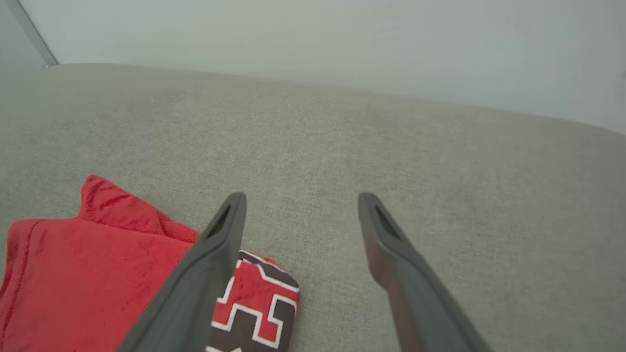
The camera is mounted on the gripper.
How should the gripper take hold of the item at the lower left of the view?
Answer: It should pinch a raised fold or edge of the soft fabric gently and lift it slowly.
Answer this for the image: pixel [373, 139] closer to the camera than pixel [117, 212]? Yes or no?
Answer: no
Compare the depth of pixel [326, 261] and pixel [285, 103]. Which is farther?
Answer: pixel [285, 103]
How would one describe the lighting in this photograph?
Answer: Soft and fairly even
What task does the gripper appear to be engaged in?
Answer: Apparently handling a piece of cloth
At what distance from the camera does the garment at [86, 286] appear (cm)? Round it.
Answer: 18 centimetres
